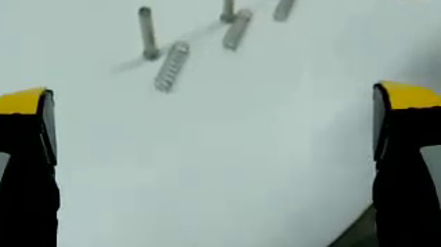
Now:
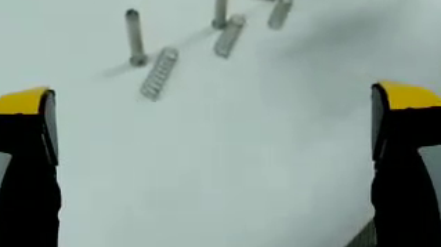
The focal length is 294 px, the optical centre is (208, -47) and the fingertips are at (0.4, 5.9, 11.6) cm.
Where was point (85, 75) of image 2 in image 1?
[97, 70]
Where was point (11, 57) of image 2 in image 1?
[24, 56]
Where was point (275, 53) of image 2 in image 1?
[282, 45]
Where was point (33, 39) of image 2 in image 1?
[46, 38]
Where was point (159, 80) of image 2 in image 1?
[171, 73]
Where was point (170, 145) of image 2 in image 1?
[182, 135]
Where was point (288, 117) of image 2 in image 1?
[294, 108]
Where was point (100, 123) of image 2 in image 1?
[115, 116]
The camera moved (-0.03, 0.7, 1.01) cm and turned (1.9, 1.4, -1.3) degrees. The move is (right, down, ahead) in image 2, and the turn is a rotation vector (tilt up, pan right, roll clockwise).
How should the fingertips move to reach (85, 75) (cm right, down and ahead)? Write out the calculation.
Match in image 1: (97, 70)
Lens distortion: too large to triangulate
Estimated depth ~ 23.4 cm
Right of the camera ~ -11.2 cm
Down from the camera ~ 11.1 cm
From the fingertips = (right, down, depth) - fingertips = (-11.2, 11.1, 23.4) - (0.4, 5.9, 11.6) = (-11.6, 5.2, 11.8) cm
If I closed now, would that point be between the fingertips? no
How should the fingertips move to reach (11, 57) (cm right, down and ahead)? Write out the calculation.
Match in image 1: (24, 56)
Lens distortion: too large to triangulate
Estimated depth ~ 23.5 cm
Right of the camera ~ -19.9 cm
Down from the camera ~ 10.6 cm
From the fingertips = (right, down, depth) - fingertips = (-19.9, 10.6, 23.5) - (0.4, 5.9, 11.6) = (-20.3, 4.7, 11.9) cm
If I closed now, would that point be between the fingertips? no
